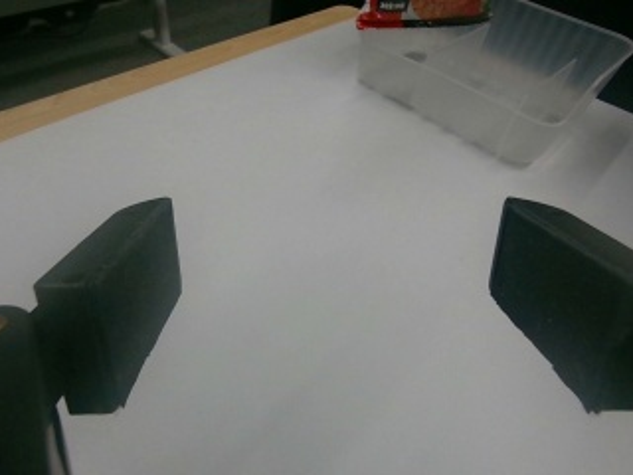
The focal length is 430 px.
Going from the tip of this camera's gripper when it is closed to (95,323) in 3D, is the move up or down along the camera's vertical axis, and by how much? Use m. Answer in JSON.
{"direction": "down", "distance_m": 0.018}

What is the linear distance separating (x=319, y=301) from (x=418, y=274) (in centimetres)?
7.8

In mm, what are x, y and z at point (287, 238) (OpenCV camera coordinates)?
(-22, 1, 319)

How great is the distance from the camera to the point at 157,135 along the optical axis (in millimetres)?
382

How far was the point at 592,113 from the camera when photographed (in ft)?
1.659

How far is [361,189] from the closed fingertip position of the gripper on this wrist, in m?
0.264

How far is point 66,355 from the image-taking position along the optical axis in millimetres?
69

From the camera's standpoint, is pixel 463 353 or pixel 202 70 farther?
pixel 202 70

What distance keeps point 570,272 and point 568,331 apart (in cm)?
1.1

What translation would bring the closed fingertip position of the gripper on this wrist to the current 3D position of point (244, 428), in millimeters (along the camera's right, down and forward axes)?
(-41, 105, 117)

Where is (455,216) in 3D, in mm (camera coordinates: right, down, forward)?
(116, -17, 359)

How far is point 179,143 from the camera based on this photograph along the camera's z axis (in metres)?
0.377

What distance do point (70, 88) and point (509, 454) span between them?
1.807 metres

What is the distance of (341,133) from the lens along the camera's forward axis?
1.374ft

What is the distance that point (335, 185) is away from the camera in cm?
36.7

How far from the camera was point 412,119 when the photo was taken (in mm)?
451

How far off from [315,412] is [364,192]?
19.0cm

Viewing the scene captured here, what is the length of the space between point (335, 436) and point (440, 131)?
0.324m

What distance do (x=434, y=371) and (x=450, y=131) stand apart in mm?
270

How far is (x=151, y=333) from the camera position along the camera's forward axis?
8.7 cm

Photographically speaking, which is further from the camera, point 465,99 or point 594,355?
point 465,99

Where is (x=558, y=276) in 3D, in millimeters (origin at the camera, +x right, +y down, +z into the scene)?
(47, 7, 83)

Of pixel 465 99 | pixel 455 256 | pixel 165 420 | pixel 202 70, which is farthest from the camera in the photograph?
pixel 202 70

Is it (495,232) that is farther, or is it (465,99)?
(465,99)

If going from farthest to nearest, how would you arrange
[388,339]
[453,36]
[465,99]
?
[453,36] → [465,99] → [388,339]

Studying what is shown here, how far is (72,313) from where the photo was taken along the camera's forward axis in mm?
67

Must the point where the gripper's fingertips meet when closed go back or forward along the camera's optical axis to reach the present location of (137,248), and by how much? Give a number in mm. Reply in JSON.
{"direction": "back", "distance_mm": 27}
